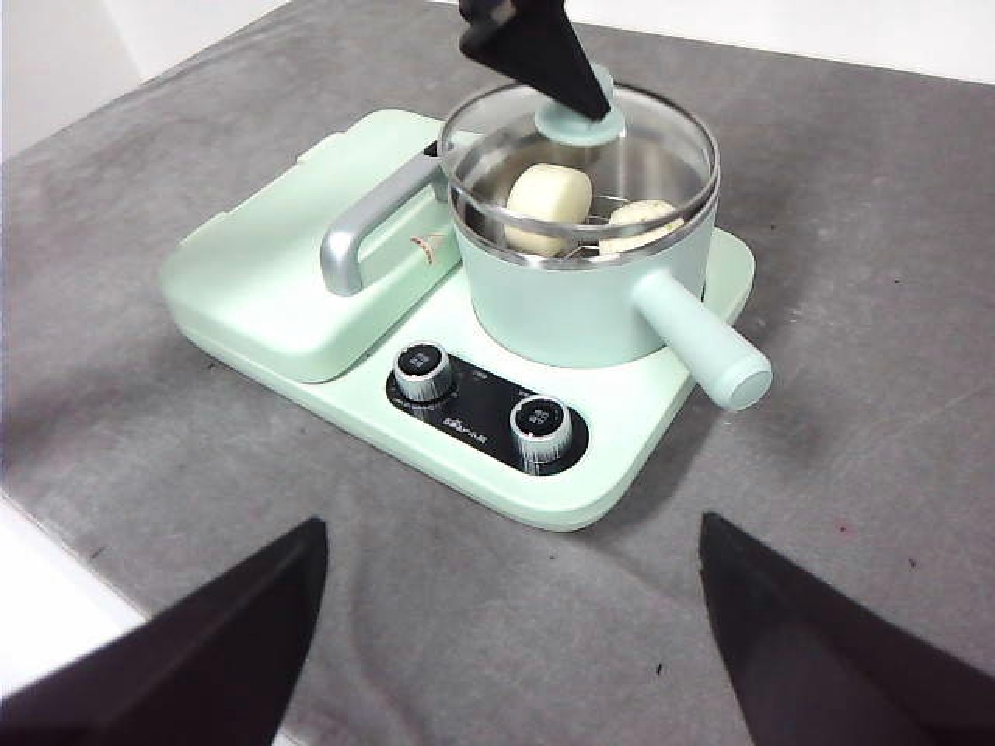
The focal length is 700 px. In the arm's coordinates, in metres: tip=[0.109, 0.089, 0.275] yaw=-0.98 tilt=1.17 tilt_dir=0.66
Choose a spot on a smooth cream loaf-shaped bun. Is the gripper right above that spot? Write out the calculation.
Smooth cream loaf-shaped bun: at (551, 193)
Going straight down, the gripper lands: below the picture
Gap right in the picture ≈ 0.005 m
Gap up in the picture ≈ 0.310 m
Picture right, in the arm's axes = (cos(yaw), sin(yaw)) = (cos(-0.98), sin(-0.98)) = (0.557, -0.830)
Picture up, in the arm's axes = (-sin(yaw), cos(yaw)) = (0.830, 0.557)
Move = gap right * picture right + gap up * picture up = 0.005 * (0.557, -0.830) + 0.310 * (0.830, 0.557) = (0.260, 0.169) m
Goal = tip + move = (0.109, 0.089) + (0.260, 0.169) = (0.369, 0.258) m
Length of the move = sqrt(0.260^2 + 0.169^2) = 0.310 m
Lined up (within 0.02 m)? 0.310 >= 0.02, so no
